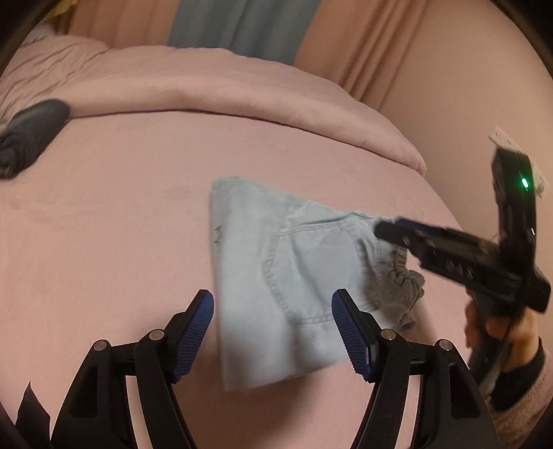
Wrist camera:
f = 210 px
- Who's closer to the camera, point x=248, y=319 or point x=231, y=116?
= point x=248, y=319
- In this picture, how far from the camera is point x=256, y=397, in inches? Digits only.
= 4.8
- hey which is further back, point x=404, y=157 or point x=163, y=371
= point x=404, y=157
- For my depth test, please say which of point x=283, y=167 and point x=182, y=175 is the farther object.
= point x=283, y=167
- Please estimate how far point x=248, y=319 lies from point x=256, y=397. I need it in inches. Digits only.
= 2.4
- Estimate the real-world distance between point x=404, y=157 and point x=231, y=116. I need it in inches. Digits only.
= 21.4
